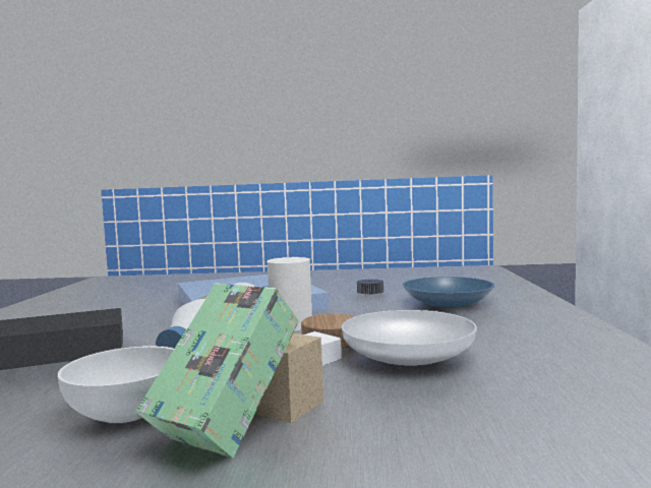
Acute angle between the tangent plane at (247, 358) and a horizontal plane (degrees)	90
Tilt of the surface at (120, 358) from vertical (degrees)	7
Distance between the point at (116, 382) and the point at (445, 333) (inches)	12.0
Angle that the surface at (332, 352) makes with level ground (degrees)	90
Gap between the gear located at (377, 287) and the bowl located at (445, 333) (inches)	9.4
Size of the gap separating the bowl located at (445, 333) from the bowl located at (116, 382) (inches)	5.6
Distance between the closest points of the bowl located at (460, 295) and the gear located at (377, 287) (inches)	2.2
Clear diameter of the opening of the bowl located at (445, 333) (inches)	4.8
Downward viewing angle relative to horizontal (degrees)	6
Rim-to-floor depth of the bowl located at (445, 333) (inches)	1.1
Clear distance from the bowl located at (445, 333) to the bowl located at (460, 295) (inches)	4.7
